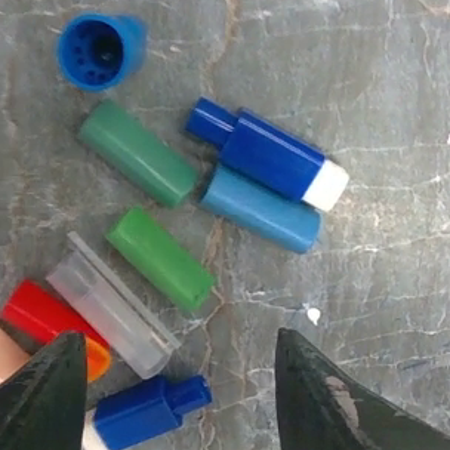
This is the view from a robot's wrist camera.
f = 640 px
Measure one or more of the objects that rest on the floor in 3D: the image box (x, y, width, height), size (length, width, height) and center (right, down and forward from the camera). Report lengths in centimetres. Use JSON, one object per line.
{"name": "blue plastic cap", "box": [56, 13, 91, 79], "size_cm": [1.6, 1.4, 3.1], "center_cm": [-2.6, -3.9, 14.4]}

